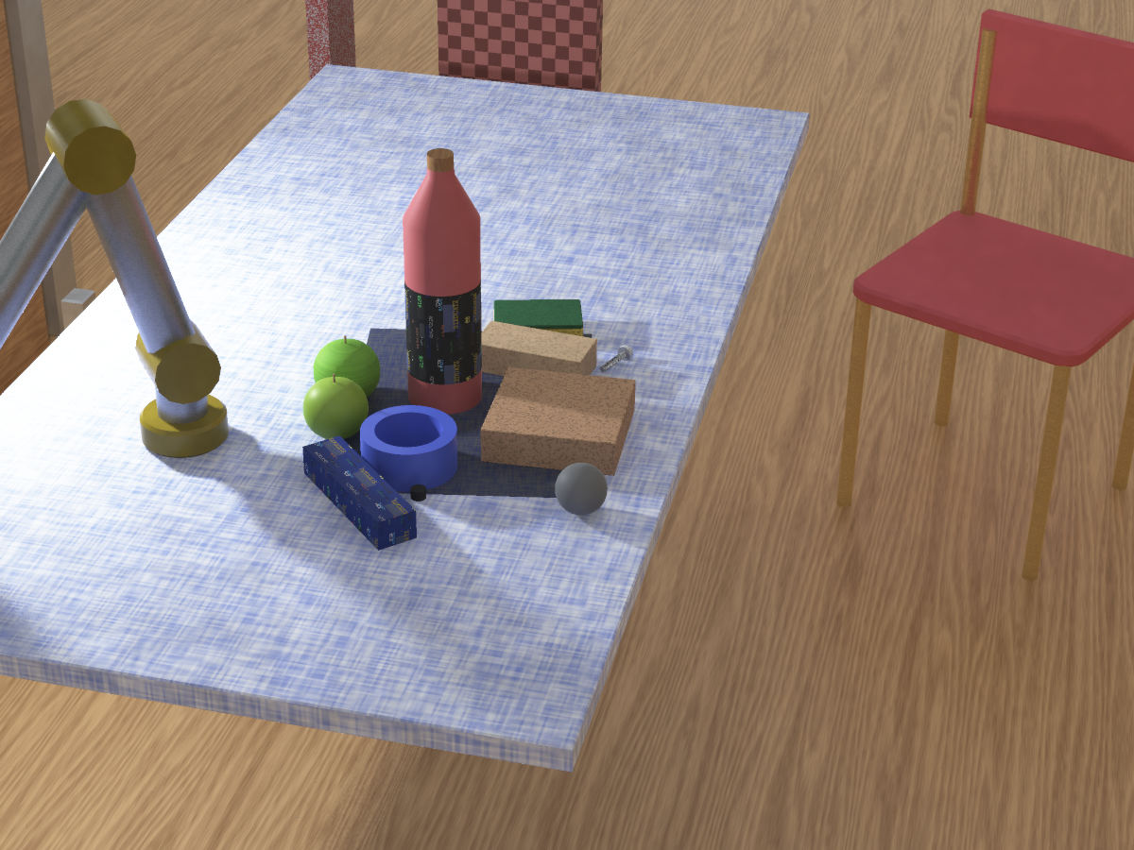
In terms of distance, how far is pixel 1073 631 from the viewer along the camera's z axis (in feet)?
11.232

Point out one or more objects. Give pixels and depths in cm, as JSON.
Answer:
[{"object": "bolt", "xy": [622, 355], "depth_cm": 246.7}]

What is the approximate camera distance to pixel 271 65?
18.672 ft

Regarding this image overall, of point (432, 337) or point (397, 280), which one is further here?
point (397, 280)

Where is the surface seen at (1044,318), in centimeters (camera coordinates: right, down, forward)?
(81.2, -18.1, 341.8)

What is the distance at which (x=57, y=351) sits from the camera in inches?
97.66

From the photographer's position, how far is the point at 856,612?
3462 millimetres

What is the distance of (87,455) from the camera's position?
89.43 inches

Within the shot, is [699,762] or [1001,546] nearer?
[699,762]

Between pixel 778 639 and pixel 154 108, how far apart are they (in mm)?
2770

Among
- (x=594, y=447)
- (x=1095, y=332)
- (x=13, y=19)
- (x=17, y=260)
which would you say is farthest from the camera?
(x=13, y=19)

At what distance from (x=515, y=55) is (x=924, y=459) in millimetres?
1115

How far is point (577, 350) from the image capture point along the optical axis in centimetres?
241.8

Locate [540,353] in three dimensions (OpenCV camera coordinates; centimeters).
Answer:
(-3.2, -8.5, 241.1)

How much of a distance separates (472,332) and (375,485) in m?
0.258

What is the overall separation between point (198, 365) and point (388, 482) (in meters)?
0.248

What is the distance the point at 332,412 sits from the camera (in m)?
2.264

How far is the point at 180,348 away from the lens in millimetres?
2205
